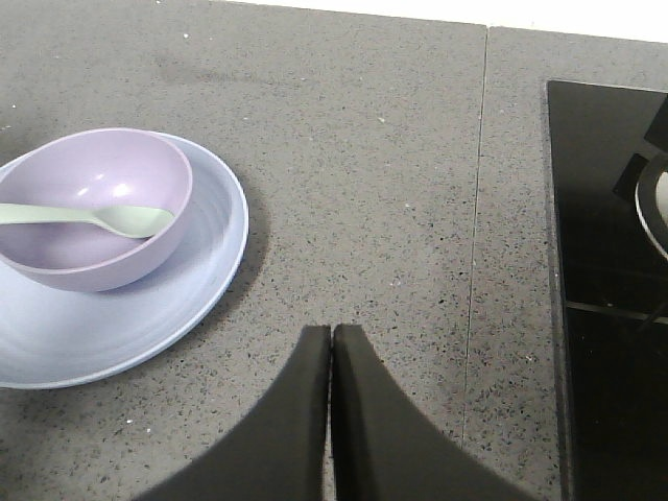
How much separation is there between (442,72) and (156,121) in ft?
0.970

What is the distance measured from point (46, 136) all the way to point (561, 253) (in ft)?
1.527

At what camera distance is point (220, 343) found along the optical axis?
0.342 m

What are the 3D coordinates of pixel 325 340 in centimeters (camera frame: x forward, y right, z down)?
(10.6, -0.2, 2.2)

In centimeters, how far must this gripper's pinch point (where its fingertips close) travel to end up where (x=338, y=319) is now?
23.3

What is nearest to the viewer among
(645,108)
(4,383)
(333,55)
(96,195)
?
(4,383)

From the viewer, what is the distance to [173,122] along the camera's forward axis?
500 mm

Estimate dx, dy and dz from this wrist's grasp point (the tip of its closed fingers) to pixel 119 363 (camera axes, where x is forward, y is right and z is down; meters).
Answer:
(0.185, -0.127, 0.046)

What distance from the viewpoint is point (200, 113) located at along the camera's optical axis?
0.508m

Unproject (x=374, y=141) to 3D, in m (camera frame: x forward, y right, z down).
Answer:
(0.474, 0.036, -0.086)

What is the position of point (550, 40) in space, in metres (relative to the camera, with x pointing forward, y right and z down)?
(0.585, 0.242, -0.219)

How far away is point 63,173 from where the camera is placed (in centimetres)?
39.8

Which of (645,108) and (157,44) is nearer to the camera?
(645,108)

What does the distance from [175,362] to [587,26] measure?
1.879 feet

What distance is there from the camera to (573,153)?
45.7cm

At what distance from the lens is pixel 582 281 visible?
367 mm

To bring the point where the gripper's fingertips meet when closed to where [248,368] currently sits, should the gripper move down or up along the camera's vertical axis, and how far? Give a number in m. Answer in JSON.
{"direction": "down", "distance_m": 0.056}

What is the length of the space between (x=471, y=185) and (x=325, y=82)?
0.200 metres

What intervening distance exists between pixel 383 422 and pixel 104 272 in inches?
11.02

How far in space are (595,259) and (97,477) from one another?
13.94 inches

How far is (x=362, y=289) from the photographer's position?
0.368 metres

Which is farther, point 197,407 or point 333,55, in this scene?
point 333,55

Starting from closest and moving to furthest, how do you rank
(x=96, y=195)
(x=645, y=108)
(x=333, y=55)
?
1. (x=96, y=195)
2. (x=645, y=108)
3. (x=333, y=55)

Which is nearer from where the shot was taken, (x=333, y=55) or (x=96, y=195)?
(x=96, y=195)

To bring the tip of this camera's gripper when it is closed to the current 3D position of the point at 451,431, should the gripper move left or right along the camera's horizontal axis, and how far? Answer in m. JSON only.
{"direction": "right", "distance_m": 0.068}

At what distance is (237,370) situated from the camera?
1.081 ft

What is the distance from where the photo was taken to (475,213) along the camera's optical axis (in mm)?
413
